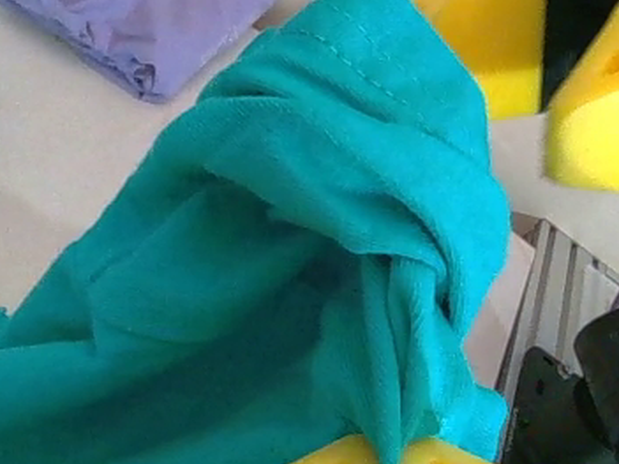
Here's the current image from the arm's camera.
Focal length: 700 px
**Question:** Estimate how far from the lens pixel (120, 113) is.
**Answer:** 524 mm

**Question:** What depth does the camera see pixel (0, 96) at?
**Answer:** 479 mm

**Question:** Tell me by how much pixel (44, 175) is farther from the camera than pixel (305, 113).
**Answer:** 363 mm

